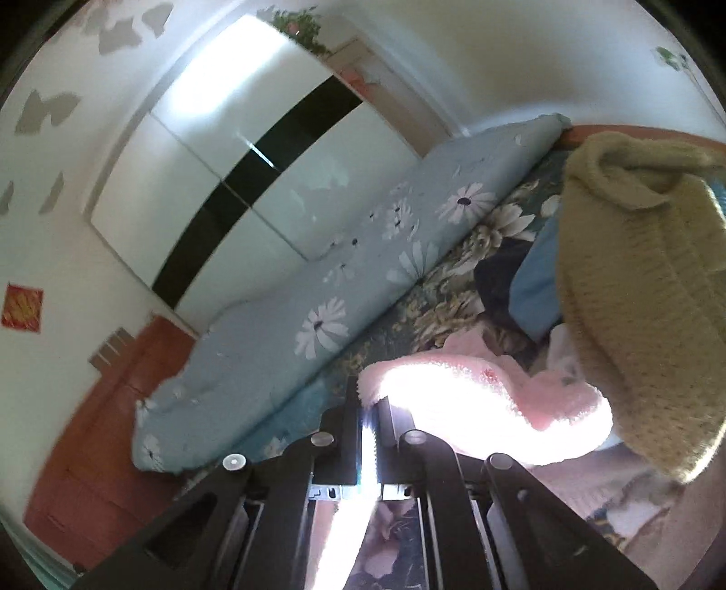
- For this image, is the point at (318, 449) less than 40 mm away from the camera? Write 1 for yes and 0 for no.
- 0
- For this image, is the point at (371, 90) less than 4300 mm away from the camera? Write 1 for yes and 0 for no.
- 1
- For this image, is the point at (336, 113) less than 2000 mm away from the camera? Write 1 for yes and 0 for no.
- 1
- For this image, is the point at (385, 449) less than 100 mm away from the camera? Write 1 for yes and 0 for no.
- 1
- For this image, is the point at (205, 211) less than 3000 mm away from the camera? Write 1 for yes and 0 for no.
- 1
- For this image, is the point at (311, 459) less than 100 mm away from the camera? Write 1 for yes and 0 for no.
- 1
